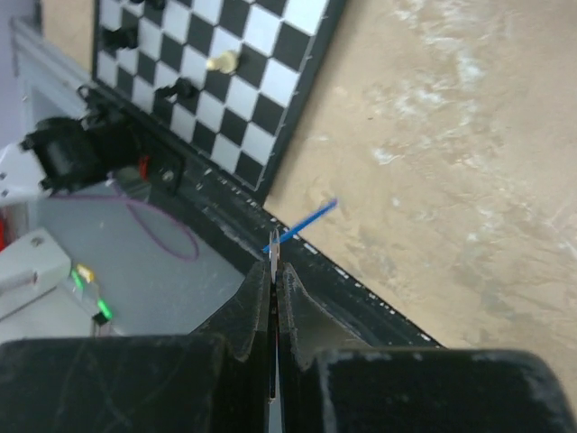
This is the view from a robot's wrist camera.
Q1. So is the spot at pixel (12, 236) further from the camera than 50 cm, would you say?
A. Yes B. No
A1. A.

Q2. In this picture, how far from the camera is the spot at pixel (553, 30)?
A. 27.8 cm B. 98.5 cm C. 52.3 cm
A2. A.

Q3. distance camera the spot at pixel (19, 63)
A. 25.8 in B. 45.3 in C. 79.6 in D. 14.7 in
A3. A.

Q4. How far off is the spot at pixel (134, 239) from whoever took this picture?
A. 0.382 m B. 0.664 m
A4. B.

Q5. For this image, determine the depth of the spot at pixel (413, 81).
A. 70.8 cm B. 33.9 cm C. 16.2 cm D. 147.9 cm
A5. B.

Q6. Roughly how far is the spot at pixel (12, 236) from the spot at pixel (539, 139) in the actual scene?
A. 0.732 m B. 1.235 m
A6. B.

